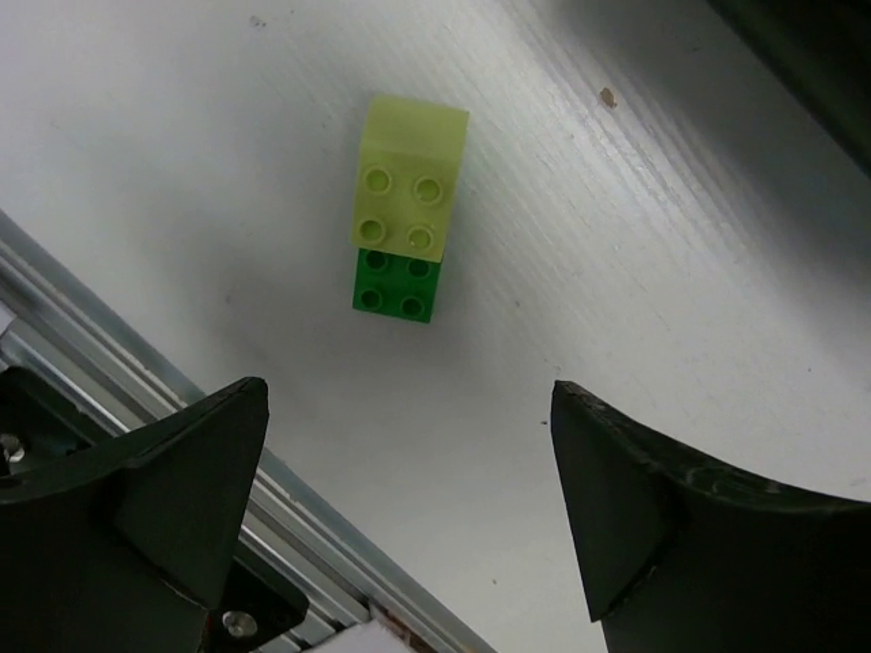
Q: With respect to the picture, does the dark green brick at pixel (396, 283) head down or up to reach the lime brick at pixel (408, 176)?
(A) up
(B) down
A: (A) up
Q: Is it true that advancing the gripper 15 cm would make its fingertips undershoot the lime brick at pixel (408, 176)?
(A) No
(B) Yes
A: (A) No
